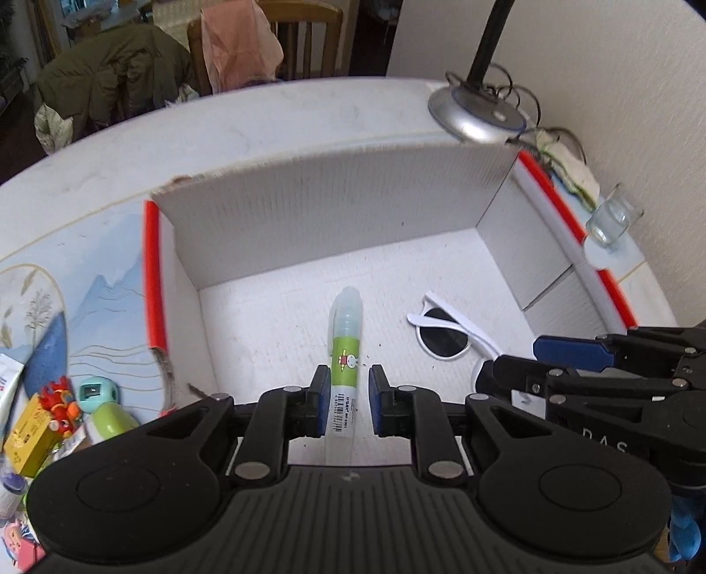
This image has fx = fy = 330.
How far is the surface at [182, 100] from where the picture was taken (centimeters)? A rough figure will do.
83
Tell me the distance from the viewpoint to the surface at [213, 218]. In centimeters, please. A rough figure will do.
20
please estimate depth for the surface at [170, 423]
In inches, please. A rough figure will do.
3
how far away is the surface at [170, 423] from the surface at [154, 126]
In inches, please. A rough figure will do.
18
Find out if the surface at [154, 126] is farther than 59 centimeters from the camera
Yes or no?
No.
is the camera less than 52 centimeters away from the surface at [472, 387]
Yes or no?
Yes.
